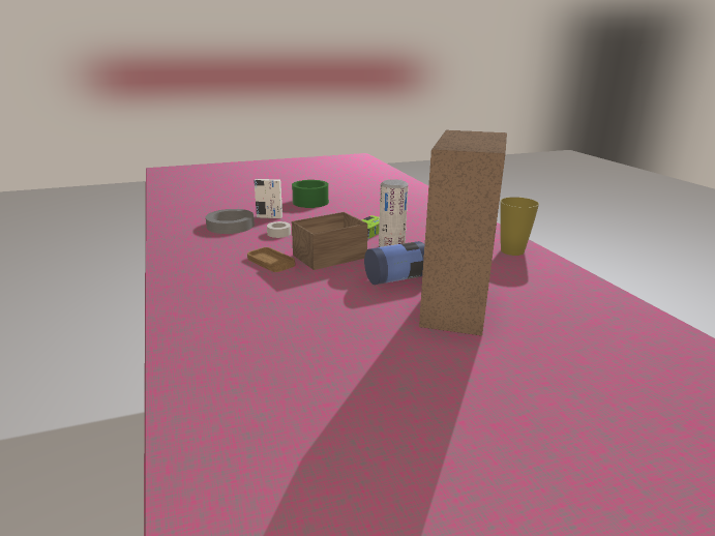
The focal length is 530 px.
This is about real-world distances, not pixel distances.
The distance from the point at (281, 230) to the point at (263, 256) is 0.117m.
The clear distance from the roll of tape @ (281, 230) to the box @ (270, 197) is 0.077m.
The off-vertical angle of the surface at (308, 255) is 0°.
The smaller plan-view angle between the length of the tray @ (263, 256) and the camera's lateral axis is 45°.
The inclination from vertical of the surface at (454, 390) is 90°.
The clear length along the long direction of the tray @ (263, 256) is 0.089m.
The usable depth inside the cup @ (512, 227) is 0.095m.
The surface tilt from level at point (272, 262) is 5°.
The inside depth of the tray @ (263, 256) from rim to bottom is 0.008m.
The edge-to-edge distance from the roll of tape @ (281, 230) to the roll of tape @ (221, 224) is 0.047m.
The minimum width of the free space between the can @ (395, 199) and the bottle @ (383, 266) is 0.082m.
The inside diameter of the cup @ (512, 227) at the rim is 0.068m.
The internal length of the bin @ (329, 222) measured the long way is 0.111m.
